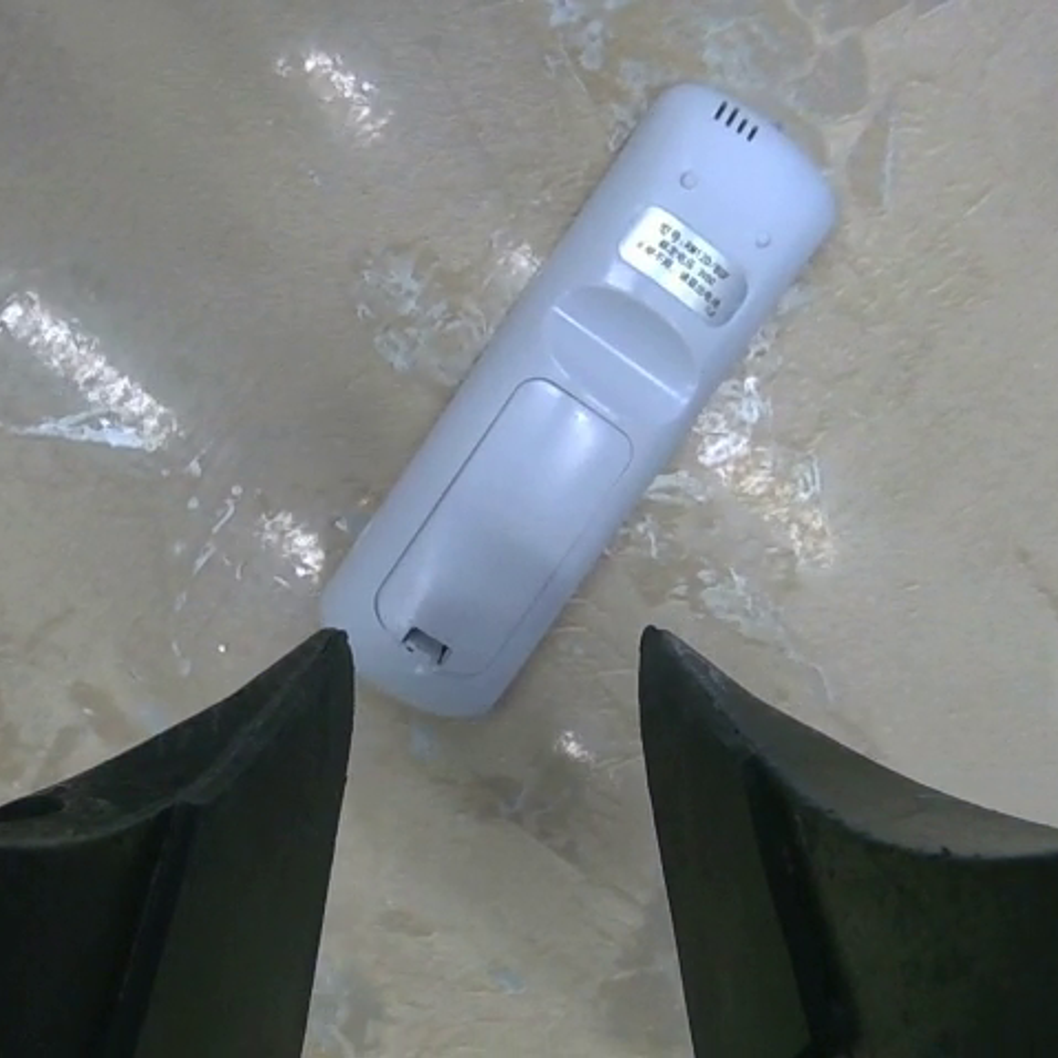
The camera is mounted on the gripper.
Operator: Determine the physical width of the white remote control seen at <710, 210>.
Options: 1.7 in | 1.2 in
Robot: 1.7 in
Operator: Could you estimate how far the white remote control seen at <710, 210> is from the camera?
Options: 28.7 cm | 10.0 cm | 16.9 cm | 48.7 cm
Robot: 16.9 cm
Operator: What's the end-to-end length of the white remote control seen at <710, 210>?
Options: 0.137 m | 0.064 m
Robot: 0.137 m
